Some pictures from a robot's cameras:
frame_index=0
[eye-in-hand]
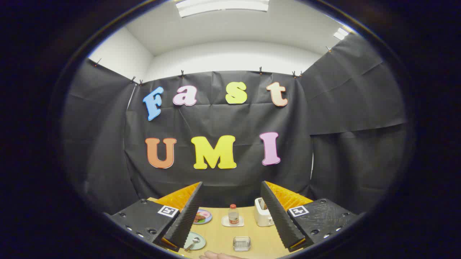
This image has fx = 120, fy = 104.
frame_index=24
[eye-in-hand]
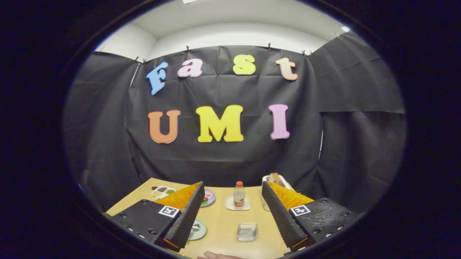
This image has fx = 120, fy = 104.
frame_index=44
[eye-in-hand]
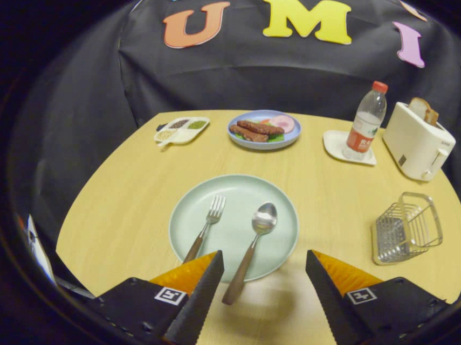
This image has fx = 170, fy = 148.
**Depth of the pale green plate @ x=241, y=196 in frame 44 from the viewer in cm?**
31.9 cm

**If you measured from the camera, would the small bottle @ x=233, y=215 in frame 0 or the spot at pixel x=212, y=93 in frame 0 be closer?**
the small bottle @ x=233, y=215 in frame 0

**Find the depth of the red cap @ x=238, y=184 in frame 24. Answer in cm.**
47.8 cm

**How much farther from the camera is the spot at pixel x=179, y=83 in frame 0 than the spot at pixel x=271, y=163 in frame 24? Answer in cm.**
14.3 cm

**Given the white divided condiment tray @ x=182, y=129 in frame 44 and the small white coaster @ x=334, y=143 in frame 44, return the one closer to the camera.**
the small white coaster

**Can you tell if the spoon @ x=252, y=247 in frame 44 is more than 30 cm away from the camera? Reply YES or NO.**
NO

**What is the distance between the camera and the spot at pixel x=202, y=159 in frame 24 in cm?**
86.5 cm

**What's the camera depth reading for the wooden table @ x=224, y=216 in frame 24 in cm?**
43.9 cm

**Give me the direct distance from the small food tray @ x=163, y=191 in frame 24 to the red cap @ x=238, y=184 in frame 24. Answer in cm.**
55.8 cm

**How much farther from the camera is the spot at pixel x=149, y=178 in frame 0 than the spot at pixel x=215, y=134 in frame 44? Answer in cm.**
26.2 cm

